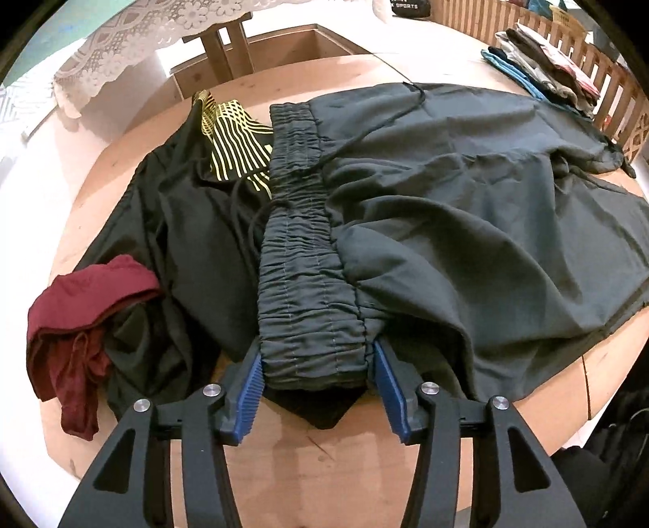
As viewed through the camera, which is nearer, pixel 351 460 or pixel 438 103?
pixel 351 460

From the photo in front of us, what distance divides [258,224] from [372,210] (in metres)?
0.078

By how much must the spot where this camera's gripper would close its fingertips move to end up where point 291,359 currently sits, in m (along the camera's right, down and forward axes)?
(-0.011, 0.002, -0.029)

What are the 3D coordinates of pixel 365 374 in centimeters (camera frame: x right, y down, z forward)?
(2.0, 4.5, 10.2)

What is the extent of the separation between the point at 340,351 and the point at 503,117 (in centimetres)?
36.8

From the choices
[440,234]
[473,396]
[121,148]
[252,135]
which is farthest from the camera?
[121,148]

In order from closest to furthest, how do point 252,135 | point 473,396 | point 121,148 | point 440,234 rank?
1. point 473,396
2. point 440,234
3. point 252,135
4. point 121,148

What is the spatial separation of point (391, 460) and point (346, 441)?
32 millimetres

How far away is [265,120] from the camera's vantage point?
27.0cm

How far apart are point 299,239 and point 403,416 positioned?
0.106m

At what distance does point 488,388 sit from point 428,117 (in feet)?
0.895

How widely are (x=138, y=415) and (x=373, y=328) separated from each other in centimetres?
9.9

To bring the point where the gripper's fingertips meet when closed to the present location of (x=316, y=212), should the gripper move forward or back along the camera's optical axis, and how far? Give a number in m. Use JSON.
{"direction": "forward", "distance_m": 0.028}

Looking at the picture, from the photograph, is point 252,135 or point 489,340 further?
point 252,135

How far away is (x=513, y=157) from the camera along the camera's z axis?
0.583 feet

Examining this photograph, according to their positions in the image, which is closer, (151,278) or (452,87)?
(151,278)

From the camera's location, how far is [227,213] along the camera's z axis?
17.1cm

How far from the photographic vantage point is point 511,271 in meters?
0.122

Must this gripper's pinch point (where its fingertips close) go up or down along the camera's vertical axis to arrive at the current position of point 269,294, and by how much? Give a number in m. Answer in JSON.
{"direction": "up", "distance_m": 0.024}

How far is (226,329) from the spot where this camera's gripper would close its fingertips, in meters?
0.055

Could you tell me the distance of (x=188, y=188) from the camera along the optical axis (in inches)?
7.29

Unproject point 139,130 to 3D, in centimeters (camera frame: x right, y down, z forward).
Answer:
(-38.0, -30.0, 35.8)

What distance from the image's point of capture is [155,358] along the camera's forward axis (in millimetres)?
139

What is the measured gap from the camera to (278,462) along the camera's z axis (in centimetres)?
12.4

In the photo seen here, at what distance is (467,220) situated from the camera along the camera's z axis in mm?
131

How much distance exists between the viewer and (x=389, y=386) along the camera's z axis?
0.263 feet

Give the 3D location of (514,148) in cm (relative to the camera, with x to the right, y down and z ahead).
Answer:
(22.3, -14.2, 19.2)
